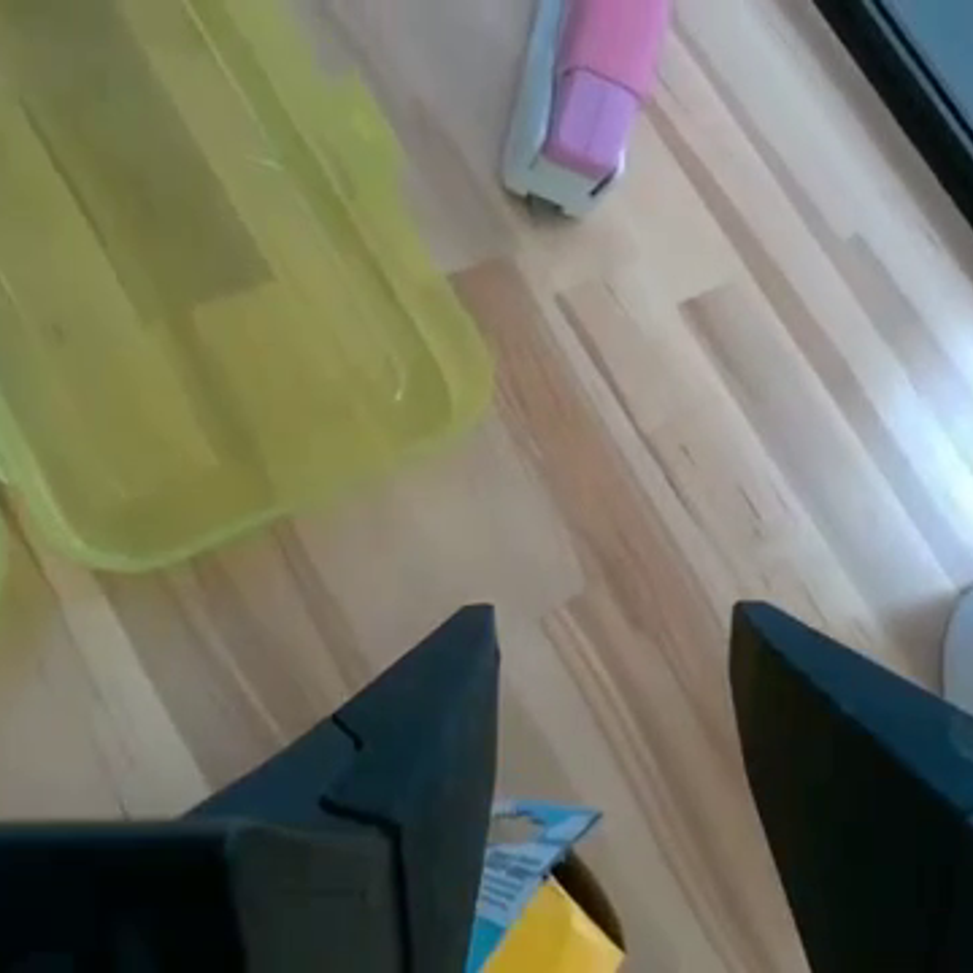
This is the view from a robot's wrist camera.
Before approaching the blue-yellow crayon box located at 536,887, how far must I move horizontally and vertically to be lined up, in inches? Left 0.5 in, then down 3.4 in.
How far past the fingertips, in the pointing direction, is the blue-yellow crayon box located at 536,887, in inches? Roughly 1.8 in.
